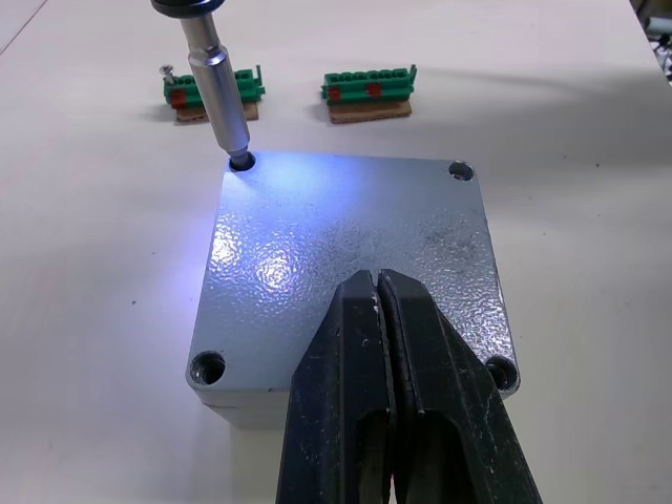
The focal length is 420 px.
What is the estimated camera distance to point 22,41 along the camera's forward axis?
0.725 ft

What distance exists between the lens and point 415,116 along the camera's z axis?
0.208 meters

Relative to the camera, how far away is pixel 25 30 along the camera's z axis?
226 mm

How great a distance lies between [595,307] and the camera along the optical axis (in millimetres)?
149

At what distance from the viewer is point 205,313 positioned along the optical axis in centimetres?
9.5

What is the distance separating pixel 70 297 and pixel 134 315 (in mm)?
25

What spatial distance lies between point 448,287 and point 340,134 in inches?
4.75

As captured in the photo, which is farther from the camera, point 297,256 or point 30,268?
point 30,268

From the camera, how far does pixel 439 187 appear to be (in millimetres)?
120

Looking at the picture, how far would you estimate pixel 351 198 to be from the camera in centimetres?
11.6

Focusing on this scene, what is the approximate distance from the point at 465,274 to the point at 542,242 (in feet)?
0.258

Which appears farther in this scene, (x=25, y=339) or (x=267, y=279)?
(x=25, y=339)

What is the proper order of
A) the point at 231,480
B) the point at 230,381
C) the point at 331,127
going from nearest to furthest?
1. the point at 230,381
2. the point at 231,480
3. the point at 331,127

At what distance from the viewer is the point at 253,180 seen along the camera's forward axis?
0.116 metres

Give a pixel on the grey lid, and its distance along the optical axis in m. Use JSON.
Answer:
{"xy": [347, 242], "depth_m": 0.108}

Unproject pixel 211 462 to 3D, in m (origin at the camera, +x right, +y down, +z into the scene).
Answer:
(-0.036, 0.060, 0.117)

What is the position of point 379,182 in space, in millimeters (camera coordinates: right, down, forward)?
(12, -20, 120)

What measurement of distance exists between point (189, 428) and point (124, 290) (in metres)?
0.056
